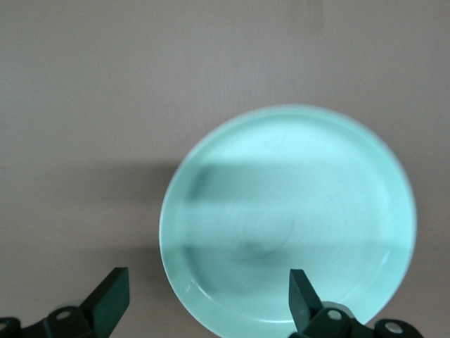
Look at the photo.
**Question:** Right or left: which way to slide the gripper toward the green plate located at (291, 186)?
(A) left
(B) right
**Answer:** (B) right

**Question:** Camera distance of the green plate located at (291, 186)?
(A) 103 mm
(B) 51 mm
(C) 207 mm
(D) 26 mm
**Answer:** (C) 207 mm

